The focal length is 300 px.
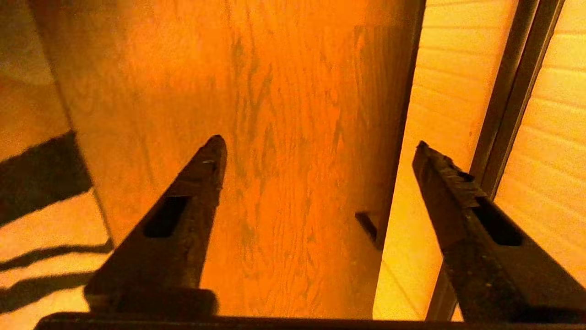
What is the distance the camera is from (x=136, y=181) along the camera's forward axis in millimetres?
459

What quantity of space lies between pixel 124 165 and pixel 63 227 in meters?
0.145

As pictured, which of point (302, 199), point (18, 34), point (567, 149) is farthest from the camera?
point (302, 199)

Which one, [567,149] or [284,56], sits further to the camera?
[284,56]

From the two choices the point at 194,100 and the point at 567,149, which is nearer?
the point at 567,149

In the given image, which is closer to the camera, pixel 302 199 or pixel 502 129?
pixel 502 129

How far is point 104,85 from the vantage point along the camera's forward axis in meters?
0.395

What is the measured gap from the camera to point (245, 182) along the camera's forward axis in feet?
1.647

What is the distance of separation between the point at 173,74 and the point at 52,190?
0.255 m

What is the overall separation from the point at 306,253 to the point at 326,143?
23.8cm

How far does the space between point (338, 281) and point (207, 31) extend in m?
0.550

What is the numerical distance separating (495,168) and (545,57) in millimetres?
87

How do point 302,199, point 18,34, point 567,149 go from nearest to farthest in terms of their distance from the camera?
point 567,149
point 18,34
point 302,199

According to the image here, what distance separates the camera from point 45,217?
0.444 metres

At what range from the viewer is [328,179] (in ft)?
1.753

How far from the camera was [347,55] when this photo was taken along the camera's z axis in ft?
1.464

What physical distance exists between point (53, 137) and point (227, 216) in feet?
0.921

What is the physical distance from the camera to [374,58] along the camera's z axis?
0.456 meters

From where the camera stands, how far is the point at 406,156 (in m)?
0.382

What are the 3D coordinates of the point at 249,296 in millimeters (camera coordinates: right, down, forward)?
(-95, 271, 611)

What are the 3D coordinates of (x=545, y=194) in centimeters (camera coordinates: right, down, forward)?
(17.9, 1.9, 20.6)

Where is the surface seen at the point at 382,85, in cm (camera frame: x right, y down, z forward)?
(14.2, -13.3, 47.8)

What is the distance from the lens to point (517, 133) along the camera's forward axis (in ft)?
0.730
